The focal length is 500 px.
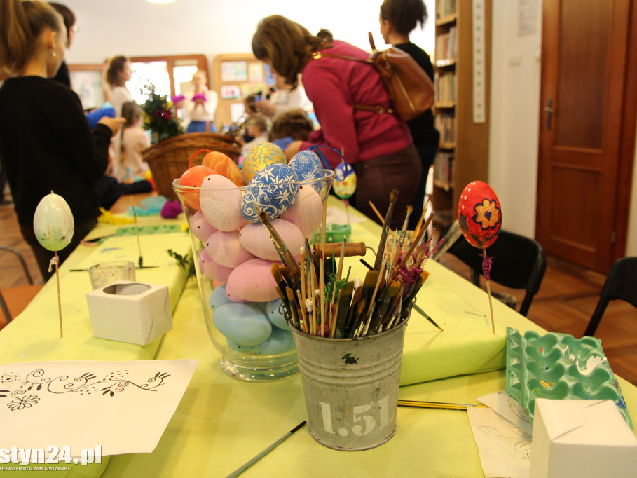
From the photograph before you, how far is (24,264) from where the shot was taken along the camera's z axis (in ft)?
7.24

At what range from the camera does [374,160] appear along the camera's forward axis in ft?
6.68

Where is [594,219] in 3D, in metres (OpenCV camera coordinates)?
(1.83, -0.13, 3.31)

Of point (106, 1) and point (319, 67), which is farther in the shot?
point (106, 1)

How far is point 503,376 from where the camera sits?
2.84 ft

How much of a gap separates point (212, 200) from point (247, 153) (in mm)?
190

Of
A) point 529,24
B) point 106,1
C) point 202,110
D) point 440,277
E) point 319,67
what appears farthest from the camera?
point 106,1

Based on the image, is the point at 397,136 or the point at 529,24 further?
the point at 529,24

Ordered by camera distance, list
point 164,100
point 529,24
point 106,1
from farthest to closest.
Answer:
point 106,1 → point 529,24 → point 164,100

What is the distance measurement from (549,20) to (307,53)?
2.33m

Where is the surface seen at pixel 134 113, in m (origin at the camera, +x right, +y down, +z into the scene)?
(-1.31, -0.90, 3.60)

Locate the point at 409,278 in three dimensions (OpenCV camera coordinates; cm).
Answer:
(11, 5, 62)

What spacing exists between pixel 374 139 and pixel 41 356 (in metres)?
1.48

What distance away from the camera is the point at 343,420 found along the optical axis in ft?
2.24

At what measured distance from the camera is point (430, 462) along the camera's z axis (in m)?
0.67

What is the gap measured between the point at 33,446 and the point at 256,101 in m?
3.21

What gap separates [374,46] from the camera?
1.94 meters

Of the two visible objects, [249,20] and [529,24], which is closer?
[529,24]

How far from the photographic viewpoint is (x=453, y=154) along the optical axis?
5001 millimetres

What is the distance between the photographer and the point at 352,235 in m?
1.62

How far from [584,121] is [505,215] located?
1.15 m

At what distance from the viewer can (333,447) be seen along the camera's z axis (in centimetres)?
70

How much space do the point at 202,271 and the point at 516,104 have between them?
3.69m
